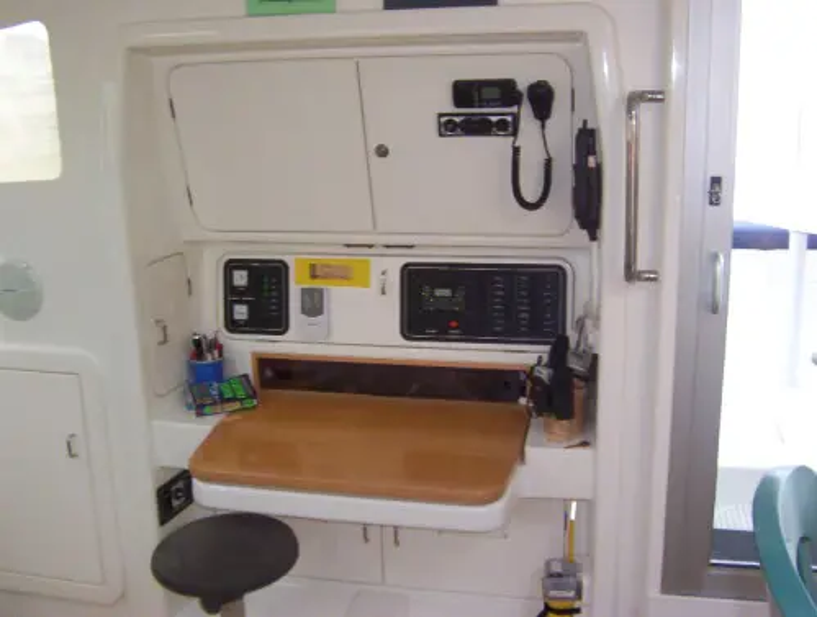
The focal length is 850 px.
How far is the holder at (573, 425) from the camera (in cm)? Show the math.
Opposite edges: (575, 377), (571, 444)
Real size ≈ 15.9 cm
Size in the image = √((575 − 571)² + (444 − 377)²) = 67 px
Depth = focal length × real size / size in the image = 850 × 15.9 / 67 = 201.7 cm
